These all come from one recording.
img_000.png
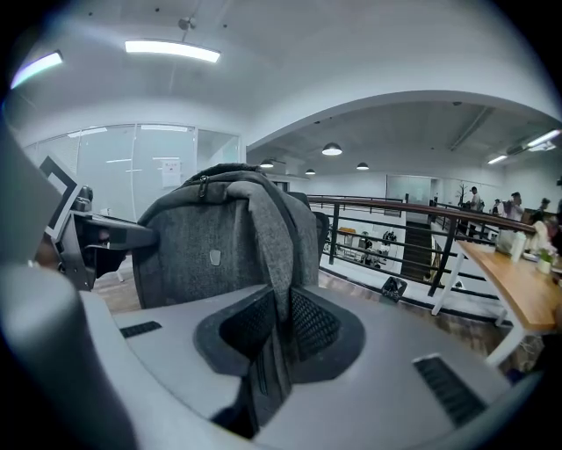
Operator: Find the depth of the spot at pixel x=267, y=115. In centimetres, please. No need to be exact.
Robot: 221 centimetres.
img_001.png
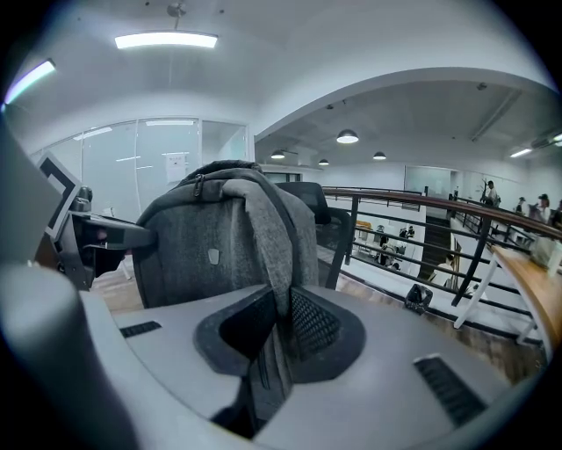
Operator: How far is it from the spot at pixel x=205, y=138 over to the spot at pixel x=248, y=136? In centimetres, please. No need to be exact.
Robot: 87 centimetres.
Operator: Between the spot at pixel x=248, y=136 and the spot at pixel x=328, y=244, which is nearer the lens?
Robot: The spot at pixel x=328, y=244.
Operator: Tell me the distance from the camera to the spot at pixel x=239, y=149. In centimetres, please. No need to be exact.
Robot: 259 centimetres.
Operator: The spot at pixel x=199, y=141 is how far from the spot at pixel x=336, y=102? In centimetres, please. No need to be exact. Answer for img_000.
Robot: 250 centimetres.
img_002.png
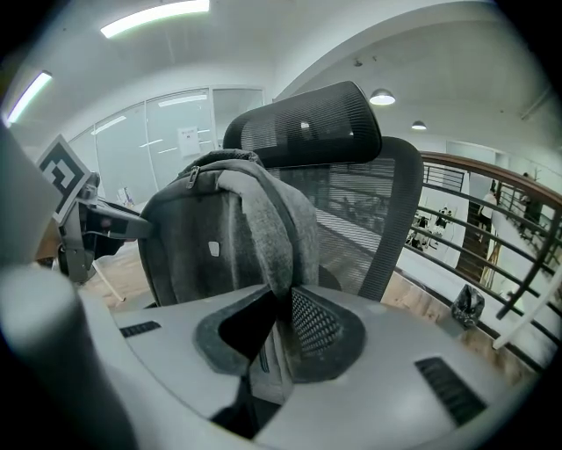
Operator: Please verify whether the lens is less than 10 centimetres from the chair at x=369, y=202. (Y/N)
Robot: N.
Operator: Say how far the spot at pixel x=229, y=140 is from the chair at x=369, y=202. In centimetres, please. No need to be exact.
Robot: 36 centimetres.
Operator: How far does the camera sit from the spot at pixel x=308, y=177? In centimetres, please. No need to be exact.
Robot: 29 centimetres.
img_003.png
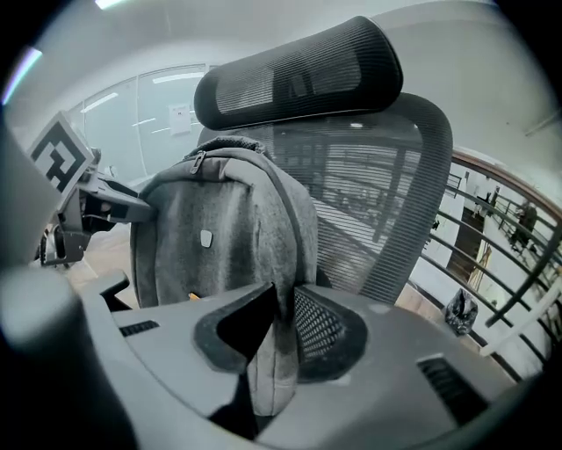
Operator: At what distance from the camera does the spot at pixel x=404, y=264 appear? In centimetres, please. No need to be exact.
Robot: 13 centimetres.
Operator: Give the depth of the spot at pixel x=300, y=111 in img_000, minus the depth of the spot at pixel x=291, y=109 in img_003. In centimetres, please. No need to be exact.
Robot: 150 centimetres.
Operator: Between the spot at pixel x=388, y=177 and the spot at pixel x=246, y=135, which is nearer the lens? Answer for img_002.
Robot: The spot at pixel x=388, y=177.
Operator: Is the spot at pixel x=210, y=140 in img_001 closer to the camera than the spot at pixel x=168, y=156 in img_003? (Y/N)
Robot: N.
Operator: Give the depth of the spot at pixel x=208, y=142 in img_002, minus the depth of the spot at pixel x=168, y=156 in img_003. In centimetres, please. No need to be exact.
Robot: 30 centimetres.
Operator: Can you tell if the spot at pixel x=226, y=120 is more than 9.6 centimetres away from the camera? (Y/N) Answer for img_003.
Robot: Y.
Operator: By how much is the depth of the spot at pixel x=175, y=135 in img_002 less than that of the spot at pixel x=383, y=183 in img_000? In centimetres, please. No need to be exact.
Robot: 389 centimetres.
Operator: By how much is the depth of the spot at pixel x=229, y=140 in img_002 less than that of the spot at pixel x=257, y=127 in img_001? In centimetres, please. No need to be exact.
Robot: 220 centimetres.
